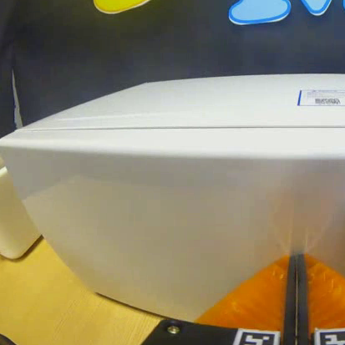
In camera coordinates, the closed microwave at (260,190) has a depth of 115 millimetres.
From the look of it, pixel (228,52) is 474 millimetres from the camera.
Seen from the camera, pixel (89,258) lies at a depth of 243 millimetres.
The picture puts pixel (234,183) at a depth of 120 millimetres.
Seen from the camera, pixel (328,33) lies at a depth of 350 millimetres.
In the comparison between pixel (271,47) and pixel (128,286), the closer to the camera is pixel (128,286).
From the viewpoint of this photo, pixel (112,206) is 170 millimetres away.
